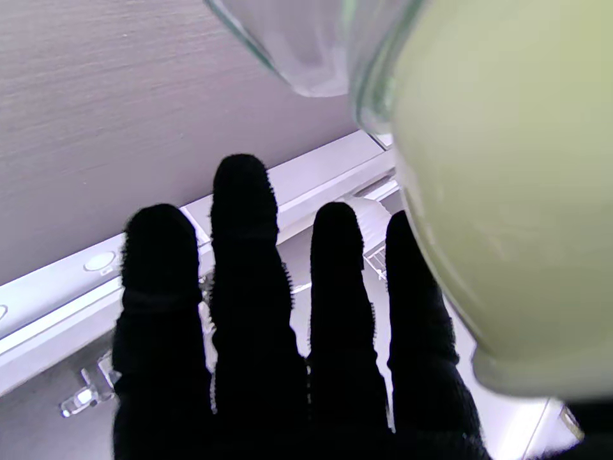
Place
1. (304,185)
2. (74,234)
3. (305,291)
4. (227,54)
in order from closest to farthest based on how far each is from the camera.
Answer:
(227,54) < (74,234) < (305,291) < (304,185)

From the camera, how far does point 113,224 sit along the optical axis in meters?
0.369

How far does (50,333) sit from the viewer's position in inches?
13.26

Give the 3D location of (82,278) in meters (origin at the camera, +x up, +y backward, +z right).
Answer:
(-0.049, -0.369, -0.230)

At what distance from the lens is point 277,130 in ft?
1.337

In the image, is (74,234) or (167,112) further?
(74,234)

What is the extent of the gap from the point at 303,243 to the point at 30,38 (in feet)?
1.063

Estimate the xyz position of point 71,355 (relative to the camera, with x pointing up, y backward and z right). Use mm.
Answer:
(-116, -333, -217)

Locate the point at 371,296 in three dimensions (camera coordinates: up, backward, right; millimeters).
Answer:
(-81, -424, 80)

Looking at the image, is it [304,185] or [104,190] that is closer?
[104,190]

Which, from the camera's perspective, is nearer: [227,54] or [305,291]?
[227,54]

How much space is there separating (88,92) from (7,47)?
0.156 feet

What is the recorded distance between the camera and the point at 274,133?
410 millimetres

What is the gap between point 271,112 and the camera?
36.1 cm

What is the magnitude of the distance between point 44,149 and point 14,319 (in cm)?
20.6

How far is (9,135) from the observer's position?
0.663 ft

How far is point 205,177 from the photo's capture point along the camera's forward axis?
0.400 meters

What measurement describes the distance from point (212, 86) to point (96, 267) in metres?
0.237

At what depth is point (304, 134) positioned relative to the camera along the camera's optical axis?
463mm

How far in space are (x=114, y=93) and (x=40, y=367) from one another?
260 millimetres

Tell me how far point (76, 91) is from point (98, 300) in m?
0.231

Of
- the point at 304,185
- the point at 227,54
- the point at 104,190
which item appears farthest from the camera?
the point at 304,185

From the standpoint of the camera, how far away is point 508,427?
0.389m
